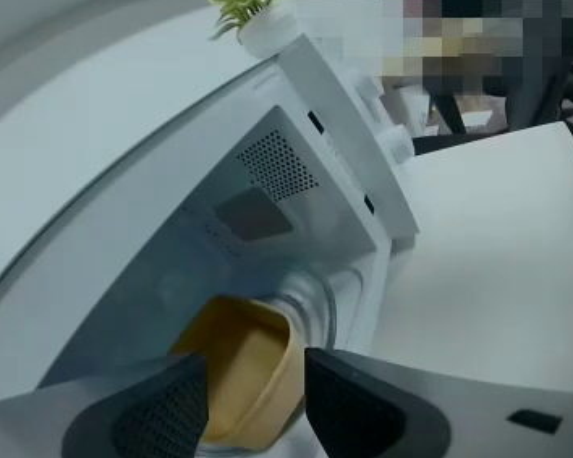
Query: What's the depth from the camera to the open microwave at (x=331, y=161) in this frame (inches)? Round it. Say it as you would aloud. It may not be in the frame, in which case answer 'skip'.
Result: eight inches
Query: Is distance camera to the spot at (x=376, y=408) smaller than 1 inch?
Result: no
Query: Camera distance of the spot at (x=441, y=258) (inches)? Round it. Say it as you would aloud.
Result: ten inches
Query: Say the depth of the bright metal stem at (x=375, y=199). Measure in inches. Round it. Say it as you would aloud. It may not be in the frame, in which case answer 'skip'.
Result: skip
